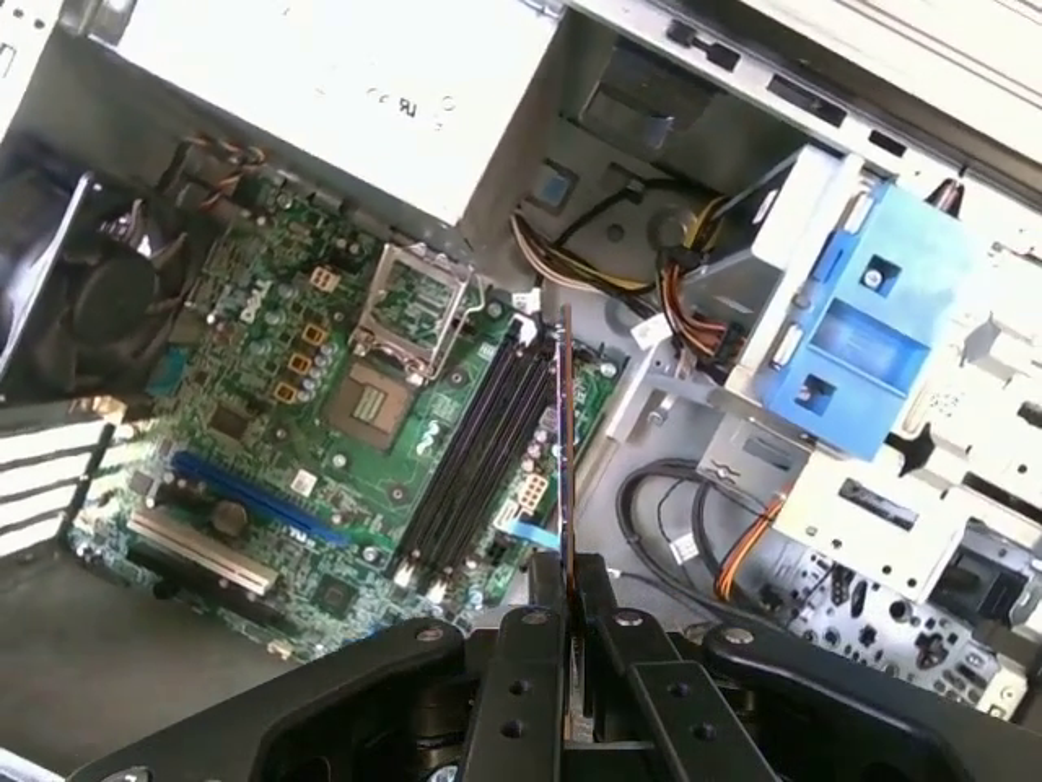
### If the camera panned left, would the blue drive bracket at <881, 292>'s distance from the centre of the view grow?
Yes.

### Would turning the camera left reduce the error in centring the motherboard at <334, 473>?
Yes.

